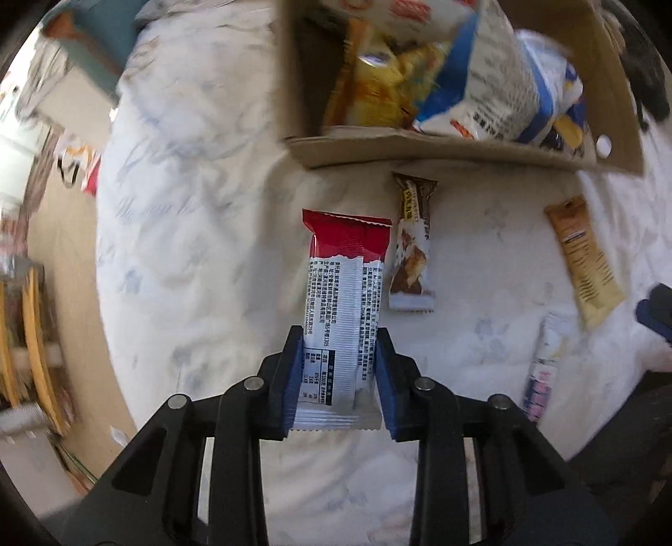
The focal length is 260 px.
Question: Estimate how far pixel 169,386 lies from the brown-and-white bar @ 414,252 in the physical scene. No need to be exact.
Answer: 196 mm

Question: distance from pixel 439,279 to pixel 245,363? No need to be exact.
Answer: 134 mm

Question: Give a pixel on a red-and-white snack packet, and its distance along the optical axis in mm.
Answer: 342,294, 110 mm

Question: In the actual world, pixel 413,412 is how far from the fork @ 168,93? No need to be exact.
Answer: not in the image

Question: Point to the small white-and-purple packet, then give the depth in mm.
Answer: 542,370, 140 mm

